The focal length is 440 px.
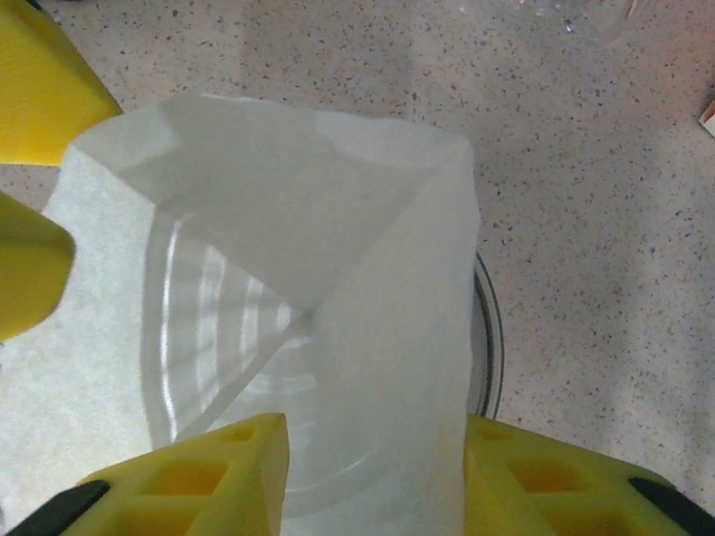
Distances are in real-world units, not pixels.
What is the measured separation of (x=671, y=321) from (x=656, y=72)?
169mm

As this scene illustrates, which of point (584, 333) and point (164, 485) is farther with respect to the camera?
point (584, 333)

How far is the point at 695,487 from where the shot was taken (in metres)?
0.295

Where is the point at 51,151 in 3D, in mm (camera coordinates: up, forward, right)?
(29, 104, -74)

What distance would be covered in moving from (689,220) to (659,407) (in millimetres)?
128

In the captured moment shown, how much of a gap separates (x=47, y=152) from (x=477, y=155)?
238mm

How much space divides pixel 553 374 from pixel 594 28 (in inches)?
9.13

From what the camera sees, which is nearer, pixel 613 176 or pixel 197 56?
pixel 197 56

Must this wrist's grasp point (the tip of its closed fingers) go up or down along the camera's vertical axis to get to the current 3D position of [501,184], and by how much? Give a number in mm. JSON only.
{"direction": "up", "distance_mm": 92}

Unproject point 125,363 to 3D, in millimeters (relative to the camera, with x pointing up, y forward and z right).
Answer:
(-45, 217, -116)

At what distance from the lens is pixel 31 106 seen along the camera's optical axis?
98 millimetres

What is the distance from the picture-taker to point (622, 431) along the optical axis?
0.952 ft

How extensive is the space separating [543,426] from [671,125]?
0.220 meters

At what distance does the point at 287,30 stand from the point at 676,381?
34.5 cm

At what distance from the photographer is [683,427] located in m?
0.294

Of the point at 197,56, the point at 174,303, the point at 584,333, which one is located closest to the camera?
the point at 174,303

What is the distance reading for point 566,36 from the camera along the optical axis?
28.7cm

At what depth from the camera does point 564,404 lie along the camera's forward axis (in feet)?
0.941

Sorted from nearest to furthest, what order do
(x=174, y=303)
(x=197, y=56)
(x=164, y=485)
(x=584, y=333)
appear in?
(x=164, y=485)
(x=174, y=303)
(x=197, y=56)
(x=584, y=333)

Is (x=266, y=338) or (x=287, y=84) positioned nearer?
(x=266, y=338)

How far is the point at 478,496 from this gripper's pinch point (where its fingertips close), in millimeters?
30

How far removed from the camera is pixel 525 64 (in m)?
0.284

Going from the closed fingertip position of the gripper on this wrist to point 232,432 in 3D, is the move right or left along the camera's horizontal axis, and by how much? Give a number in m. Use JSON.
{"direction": "left", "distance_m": 0.025}

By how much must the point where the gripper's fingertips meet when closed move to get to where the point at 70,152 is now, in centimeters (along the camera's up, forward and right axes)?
(6.4, 1.3, -7.2)

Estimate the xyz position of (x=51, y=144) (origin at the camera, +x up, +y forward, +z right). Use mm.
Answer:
(31, 104, -74)

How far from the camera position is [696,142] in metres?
0.295

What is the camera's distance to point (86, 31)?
0.856ft
